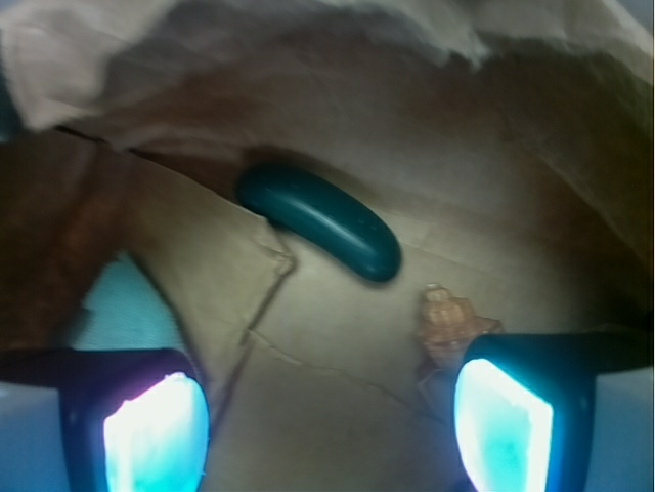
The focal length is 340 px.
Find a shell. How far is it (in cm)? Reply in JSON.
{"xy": [449, 320], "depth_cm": 11.1}
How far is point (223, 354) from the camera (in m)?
0.14
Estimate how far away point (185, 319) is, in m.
0.15
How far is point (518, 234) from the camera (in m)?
0.13
